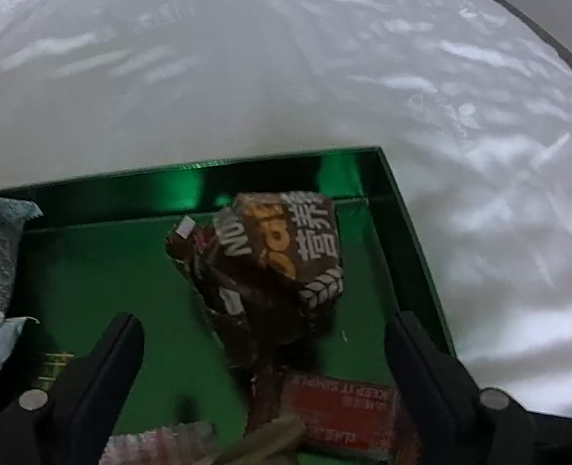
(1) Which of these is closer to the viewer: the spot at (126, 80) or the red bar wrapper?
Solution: The red bar wrapper.
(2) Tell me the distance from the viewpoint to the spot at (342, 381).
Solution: 12.7 cm.
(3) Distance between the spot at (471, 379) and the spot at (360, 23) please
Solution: 33.2 cm.
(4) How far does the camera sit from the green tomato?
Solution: Not in this picture.
